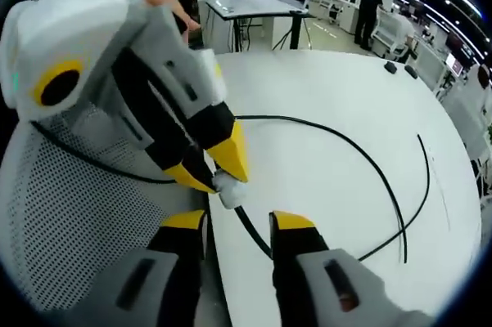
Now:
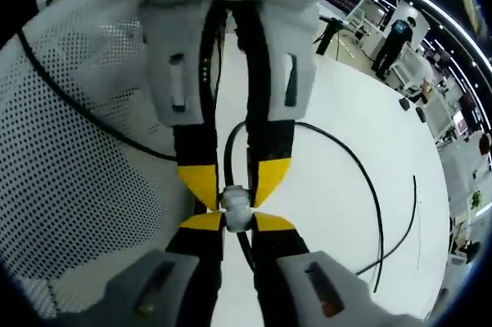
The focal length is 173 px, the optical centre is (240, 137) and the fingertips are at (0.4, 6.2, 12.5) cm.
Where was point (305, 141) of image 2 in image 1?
[289, 136]
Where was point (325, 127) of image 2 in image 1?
[307, 118]
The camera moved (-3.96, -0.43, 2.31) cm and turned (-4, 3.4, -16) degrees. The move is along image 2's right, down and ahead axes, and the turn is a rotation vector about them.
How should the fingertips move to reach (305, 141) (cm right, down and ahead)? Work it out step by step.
Match in image 1: (289, 136)
Lens distortion: too large to triangulate
Depth by eye: about 28.2 cm
Right of the camera: about 11.1 cm
Down from the camera: about 0.7 cm
Offset = (right, down, depth) - fingertips = (11.1, 0.7, 28.2) - (0.4, 6.2, 12.5) = (10.7, -5.5, 15.7) cm
Between the fingers? no
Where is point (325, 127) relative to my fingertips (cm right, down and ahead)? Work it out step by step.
Match in image 1: (307, 118)
Lens distortion: too large to triangulate
Depth by eye: about 30.9 cm
Right of the camera: about 16.5 cm
Down from the camera: about -1.9 cm
Offset = (right, down, depth) - fingertips = (16.5, -1.9, 30.9) - (0.4, 6.2, 12.5) = (16.1, -8.1, 18.4) cm
Between the fingers? no
